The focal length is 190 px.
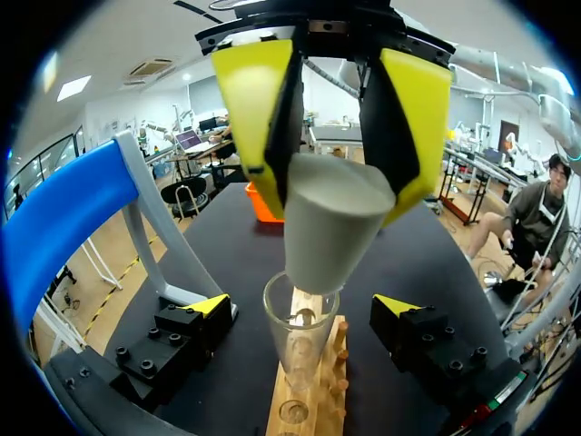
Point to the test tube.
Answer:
(300,350)

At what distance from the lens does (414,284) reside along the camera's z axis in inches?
11.19

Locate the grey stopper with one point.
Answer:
[331,218]

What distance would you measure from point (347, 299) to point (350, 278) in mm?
44

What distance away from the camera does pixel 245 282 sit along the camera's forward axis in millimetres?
309

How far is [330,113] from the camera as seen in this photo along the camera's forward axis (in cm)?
423.7

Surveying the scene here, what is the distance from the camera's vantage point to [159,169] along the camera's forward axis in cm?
372.9

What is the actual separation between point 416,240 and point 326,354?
325 mm

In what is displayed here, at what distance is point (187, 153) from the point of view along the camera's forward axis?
1.615m

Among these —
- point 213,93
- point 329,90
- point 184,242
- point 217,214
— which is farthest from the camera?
point 213,93

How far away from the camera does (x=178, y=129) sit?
2247 mm

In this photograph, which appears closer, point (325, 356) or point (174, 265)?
point (325, 356)

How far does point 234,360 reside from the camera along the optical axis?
196mm

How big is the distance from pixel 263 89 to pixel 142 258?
28.4cm

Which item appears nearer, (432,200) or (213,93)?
(432,200)

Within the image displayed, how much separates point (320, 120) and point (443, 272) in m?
4.947

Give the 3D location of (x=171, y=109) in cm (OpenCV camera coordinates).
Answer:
(-374.8, -342.8, 389.5)

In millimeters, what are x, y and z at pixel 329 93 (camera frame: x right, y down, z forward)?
(760, -3351, 3941)

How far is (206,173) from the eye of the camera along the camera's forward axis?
246.8 cm
